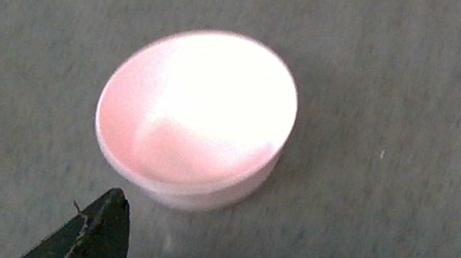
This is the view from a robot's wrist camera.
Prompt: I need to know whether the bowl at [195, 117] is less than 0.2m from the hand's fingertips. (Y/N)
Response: N

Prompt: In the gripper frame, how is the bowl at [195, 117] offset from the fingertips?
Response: 0.089m to the left, 0.142m down, 0.241m forward

